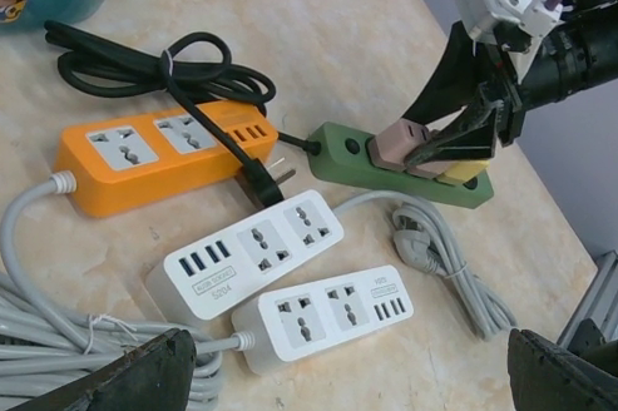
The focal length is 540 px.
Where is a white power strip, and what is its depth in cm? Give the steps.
Pixel: (305, 317)
Endpoints: (310, 284), (334, 344)
Size in the image = sqrt((334 - 310)**2 + (344 - 284)**2) = 65 px
Physical size ~ 4.6 cm
Depth = focal length * physical size / size in the image = 540 * 4.6 / 65 = 38.2 cm
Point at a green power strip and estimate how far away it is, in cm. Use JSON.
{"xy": [341, 166], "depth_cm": 48.3}
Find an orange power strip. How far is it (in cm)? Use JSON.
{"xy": [138, 159], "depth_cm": 33.7}
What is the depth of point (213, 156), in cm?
37.5
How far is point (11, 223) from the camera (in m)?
0.28
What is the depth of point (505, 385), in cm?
55.1
